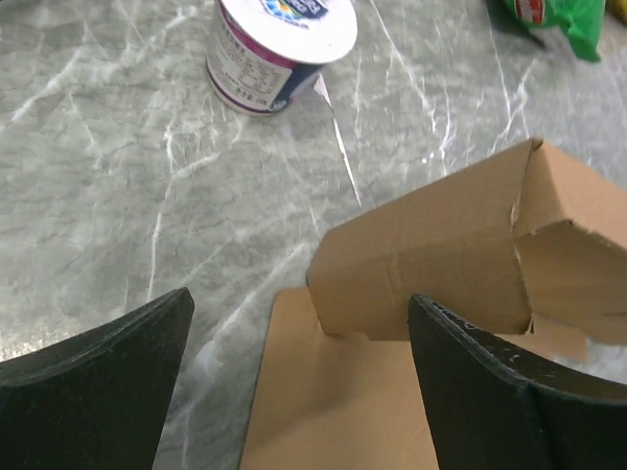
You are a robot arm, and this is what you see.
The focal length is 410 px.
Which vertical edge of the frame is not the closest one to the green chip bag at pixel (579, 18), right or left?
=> left
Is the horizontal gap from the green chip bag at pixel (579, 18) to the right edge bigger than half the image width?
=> no
